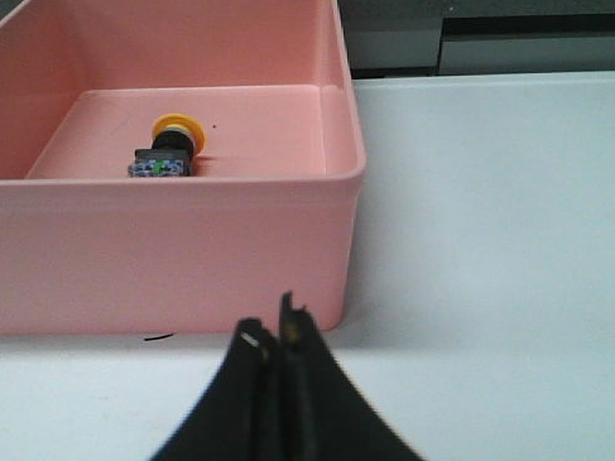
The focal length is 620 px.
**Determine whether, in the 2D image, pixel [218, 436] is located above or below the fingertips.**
below

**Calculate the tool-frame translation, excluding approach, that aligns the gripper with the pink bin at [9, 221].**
4.6 inches left, 1.5 inches down

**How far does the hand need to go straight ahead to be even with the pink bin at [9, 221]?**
6.1 inches

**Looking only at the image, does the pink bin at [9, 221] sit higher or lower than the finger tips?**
higher

